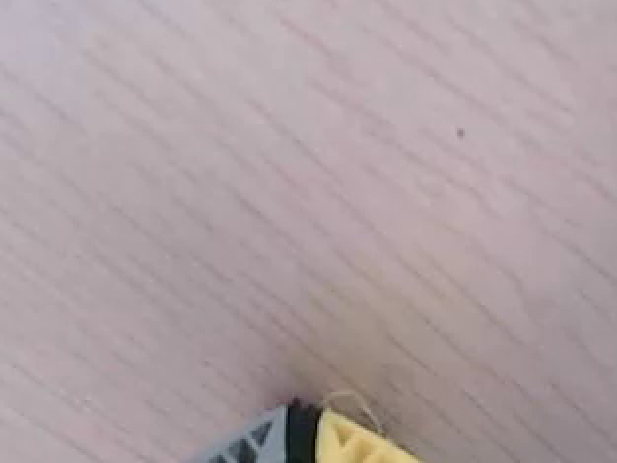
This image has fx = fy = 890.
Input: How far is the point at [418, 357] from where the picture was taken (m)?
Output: 0.114 m
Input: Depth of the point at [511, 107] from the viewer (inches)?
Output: 3.8 in
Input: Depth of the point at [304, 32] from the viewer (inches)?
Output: 3.7 in
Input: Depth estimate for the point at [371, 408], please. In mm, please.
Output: 118 mm
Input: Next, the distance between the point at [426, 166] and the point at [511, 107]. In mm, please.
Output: 11 mm
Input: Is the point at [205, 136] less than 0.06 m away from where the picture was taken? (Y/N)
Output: N
